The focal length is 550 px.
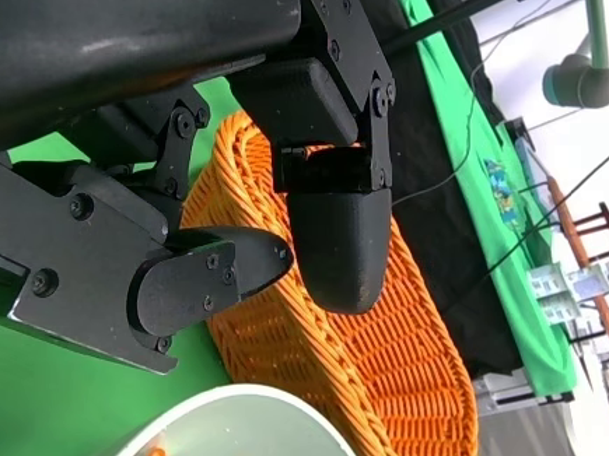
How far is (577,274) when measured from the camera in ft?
3.24

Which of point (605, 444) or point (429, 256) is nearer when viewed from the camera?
point (429, 256)

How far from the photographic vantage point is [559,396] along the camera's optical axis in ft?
3.48

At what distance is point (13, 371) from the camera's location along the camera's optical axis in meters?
0.24

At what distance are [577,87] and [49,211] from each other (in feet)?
5.24

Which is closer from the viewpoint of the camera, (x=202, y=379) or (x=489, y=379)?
(x=202, y=379)

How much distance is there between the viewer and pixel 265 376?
33.1 centimetres

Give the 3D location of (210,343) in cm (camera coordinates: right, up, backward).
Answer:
(-6.0, -7.3, -35.8)

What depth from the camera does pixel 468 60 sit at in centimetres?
123.8

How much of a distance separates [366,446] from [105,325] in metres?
0.23

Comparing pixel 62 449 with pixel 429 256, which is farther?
pixel 429 256

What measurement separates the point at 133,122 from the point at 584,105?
5.181 ft

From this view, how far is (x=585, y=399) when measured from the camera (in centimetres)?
135.4

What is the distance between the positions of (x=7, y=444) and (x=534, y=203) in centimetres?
125.9

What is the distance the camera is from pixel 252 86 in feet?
0.40

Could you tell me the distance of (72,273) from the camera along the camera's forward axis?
0.09m

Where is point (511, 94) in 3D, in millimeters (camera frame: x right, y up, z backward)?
(713, 461, -1847)

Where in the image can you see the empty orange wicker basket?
(359,374)
